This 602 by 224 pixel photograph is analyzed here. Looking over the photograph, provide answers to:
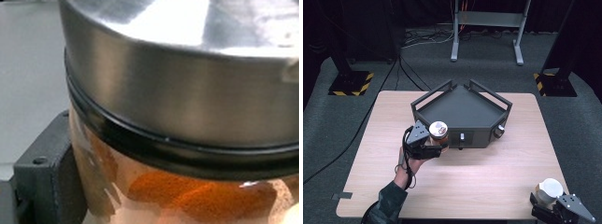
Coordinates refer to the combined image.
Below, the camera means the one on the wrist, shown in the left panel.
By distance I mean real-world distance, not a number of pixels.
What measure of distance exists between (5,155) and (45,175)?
0.115 meters

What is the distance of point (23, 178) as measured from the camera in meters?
0.071

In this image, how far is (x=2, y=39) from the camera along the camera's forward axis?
0.274 meters

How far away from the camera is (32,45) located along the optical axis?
263 mm

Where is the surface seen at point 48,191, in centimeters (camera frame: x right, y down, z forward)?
(-2.1, 1.7, 7.1)

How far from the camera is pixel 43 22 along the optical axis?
11.62 inches

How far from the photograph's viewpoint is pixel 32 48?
0.260 metres

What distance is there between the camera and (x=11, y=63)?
0.795 ft

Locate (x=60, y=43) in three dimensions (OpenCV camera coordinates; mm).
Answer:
(-69, -53, 263)

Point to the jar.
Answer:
(209, 120)

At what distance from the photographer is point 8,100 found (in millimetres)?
209

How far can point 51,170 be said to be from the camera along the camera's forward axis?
70mm
